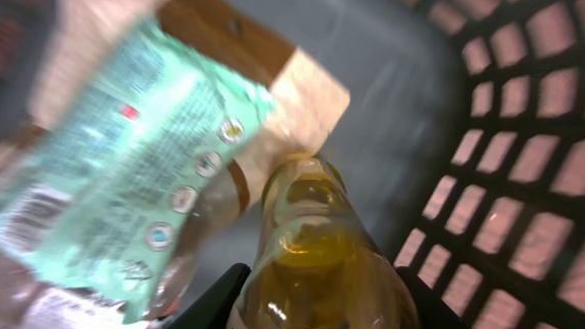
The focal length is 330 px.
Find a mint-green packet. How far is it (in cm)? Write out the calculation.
Pixel: (96, 201)
Edge pixels: (52, 282), (196, 51)
Size in the image = sqrt((196 - 52)**2 + (282 - 51)**2) = 272 px
Real size ~ 12.3 cm
Distance = focal length * real size / size in the image = 330 * 12.3 / 272 = 14.9 cm
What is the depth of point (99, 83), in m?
0.146
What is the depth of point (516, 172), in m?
0.154
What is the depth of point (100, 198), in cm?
14.2
